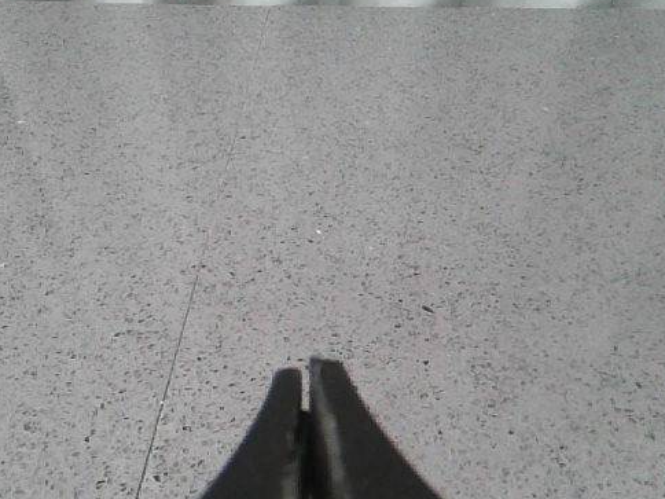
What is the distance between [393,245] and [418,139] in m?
0.11

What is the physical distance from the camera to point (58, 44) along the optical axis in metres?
0.55

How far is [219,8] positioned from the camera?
1.985ft

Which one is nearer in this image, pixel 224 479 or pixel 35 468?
pixel 224 479

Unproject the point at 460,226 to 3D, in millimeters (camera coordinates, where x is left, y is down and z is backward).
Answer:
(-74, -14, -397)

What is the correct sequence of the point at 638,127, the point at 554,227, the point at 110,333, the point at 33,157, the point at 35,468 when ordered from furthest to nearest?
the point at 638,127 → the point at 33,157 → the point at 554,227 → the point at 110,333 → the point at 35,468

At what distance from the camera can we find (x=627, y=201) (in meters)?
0.42

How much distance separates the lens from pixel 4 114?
0.47m

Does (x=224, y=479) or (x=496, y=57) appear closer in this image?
(x=224, y=479)

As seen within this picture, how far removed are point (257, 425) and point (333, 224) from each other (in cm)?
30.7

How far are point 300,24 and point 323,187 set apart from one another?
22.7 cm

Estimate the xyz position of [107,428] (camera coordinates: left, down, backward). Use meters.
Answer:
(0.099, 0.078, -0.296)

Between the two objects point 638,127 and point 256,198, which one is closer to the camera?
point 256,198

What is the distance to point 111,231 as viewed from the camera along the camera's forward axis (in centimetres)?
38.8

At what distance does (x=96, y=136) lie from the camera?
0.46 m

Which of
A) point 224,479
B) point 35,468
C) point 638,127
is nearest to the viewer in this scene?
point 224,479

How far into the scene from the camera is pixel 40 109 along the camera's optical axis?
0.48 metres

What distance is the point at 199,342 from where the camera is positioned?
0.33 metres

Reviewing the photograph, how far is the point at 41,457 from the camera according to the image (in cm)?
28.6

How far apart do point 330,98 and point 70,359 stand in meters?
0.27

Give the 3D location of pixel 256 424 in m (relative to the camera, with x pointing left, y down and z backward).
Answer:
(0.010, 0.024, -0.092)

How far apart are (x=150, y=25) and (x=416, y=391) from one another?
16.50 inches

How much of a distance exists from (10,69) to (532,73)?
407mm
